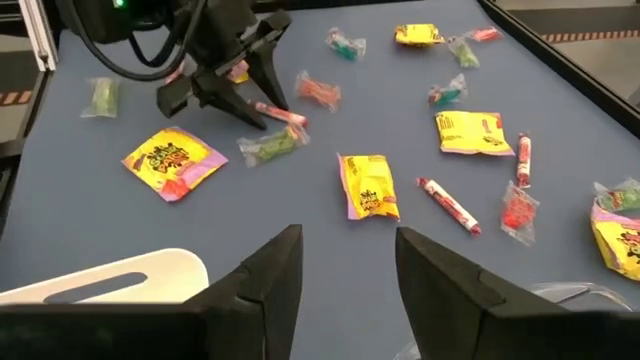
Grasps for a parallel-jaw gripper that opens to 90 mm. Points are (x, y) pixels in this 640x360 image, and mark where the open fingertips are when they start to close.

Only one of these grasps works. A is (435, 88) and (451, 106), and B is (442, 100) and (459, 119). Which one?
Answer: A

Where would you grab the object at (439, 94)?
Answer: [[428, 84], [458, 110]]

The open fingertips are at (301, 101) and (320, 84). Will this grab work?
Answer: Yes

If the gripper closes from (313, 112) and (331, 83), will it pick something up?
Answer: Yes

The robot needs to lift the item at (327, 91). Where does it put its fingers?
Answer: [[299, 107], [330, 82]]

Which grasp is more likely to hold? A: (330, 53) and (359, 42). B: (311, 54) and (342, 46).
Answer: A

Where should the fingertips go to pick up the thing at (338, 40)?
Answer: [[321, 48], [358, 37]]

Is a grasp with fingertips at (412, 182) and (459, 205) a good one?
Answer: No

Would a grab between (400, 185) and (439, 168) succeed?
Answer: No

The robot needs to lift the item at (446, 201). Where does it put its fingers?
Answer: [[436, 212], [457, 198]]

